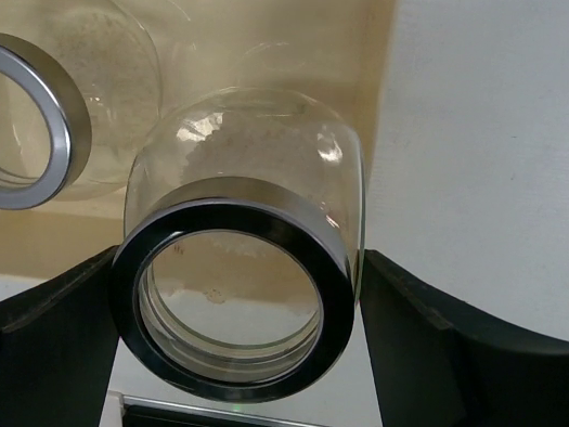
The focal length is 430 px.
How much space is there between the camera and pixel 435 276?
0.974ft

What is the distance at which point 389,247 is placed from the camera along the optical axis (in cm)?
28.9

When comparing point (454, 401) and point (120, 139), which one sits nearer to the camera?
point (454, 401)

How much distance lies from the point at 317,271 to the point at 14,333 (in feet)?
0.23

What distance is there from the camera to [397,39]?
234 millimetres

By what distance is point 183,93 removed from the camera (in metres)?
0.25

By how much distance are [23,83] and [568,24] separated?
26.0 centimetres

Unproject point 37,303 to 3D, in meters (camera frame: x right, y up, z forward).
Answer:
(-0.055, -0.020, 0.092)

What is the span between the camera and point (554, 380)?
0.05m

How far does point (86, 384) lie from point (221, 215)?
58mm

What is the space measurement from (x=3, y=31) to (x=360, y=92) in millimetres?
213

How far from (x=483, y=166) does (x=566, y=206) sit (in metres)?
0.06

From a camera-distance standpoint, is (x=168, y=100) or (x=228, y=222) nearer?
(x=228, y=222)

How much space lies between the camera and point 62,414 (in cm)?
9.6

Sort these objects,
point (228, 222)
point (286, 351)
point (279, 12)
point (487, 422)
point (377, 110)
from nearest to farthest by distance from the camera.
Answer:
1. point (487, 422)
2. point (228, 222)
3. point (286, 351)
4. point (279, 12)
5. point (377, 110)

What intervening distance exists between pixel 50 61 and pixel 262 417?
13.23 inches

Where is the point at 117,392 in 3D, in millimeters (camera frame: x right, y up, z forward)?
(-149, -160, 369)

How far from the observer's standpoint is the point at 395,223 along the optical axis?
28.1 centimetres

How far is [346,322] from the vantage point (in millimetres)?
117

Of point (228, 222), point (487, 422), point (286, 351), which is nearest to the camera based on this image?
point (487, 422)

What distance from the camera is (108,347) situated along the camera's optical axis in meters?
0.12

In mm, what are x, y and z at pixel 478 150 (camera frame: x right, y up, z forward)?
(115, 38, 258)

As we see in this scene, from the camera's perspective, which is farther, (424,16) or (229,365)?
(424,16)
